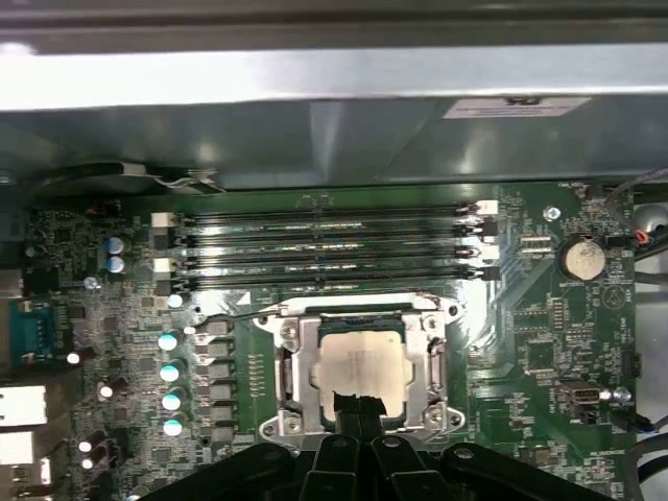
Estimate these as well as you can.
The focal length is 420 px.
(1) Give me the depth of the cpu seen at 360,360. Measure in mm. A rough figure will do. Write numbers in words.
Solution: Two hundred one millimetres
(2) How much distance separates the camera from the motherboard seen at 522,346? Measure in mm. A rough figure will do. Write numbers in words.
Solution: Two hundred thirteen millimetres
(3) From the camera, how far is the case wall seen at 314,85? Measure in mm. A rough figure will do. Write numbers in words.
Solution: Fifty-five millimetres
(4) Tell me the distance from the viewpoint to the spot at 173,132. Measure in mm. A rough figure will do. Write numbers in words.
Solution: One hundred twenty-five millimetres
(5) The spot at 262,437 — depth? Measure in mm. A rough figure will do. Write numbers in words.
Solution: Two hundred nine millimetres
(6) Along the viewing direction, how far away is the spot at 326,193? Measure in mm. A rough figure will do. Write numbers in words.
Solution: Two hundred five millimetres
